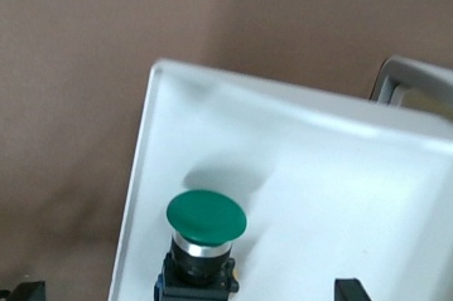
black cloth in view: No
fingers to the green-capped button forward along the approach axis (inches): 2.4
